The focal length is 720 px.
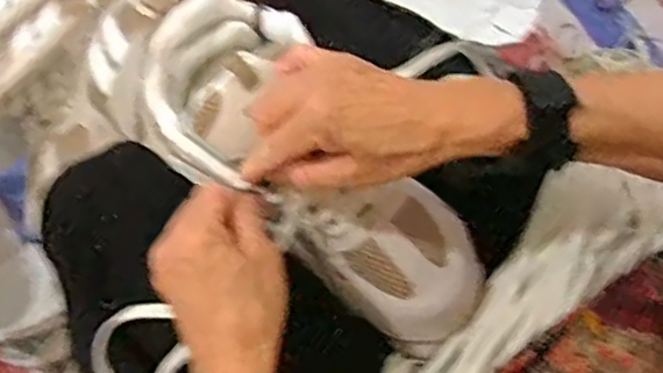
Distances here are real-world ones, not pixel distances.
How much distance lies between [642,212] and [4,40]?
49.1 centimetres

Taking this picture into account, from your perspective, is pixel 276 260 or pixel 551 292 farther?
pixel 551 292

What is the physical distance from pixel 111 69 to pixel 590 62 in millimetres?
551

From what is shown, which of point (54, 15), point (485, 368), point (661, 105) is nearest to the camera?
point (661, 105)

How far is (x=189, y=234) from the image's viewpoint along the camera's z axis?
14.98 inches

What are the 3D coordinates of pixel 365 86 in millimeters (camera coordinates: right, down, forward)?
(18, -52, 376)

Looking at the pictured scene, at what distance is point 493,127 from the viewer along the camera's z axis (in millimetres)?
366

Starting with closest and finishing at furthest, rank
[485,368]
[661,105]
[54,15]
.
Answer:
[661,105] → [485,368] → [54,15]

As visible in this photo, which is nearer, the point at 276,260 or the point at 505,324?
the point at 276,260

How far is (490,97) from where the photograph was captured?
1.221ft

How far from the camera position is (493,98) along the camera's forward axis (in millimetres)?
371

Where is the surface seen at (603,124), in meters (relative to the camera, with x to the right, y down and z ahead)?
(0.138, -0.031, 0.364)

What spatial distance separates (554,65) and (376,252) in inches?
20.84

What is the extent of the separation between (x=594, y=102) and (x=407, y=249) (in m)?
0.140

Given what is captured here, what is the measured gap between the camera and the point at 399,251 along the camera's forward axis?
0.438m

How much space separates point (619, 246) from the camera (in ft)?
1.428

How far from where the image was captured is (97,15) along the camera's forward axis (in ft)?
1.867

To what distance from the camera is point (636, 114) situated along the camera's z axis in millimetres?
362

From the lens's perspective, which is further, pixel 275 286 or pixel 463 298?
pixel 463 298

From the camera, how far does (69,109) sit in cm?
55.2

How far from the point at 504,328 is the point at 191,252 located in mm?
196

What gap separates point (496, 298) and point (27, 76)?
38.1cm

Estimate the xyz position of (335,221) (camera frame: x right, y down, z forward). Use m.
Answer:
(0.003, 0.021, 0.436)
